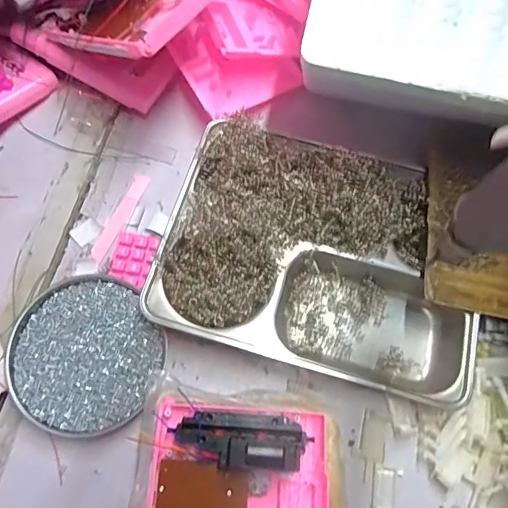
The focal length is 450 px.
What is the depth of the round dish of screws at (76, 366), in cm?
39.3
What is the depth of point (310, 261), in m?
0.381
